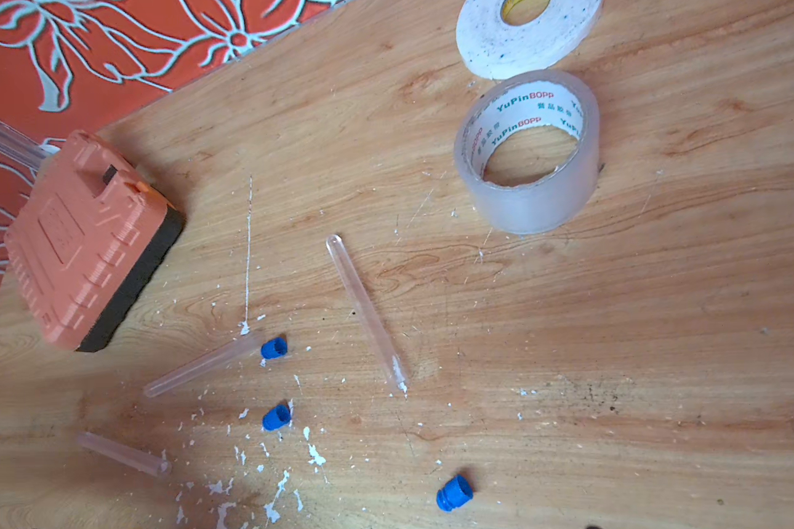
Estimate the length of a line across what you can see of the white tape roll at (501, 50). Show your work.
Real span ≈ 12.3 cm
Edges: (458, 18), (596, 18)
Apparent span = 596 - 458 = 138 px
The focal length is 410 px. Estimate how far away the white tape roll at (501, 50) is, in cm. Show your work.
Depth = focal length * real span / apparent span = 410 * 12.3 / 138 = 36.5 cm
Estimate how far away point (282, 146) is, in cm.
46.2
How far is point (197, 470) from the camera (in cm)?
37.6
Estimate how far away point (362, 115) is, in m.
0.420
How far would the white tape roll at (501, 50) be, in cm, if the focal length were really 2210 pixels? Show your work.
Depth = focal length * real span / apparent span = 2210 * 12.3 / 138 = 197.0 cm
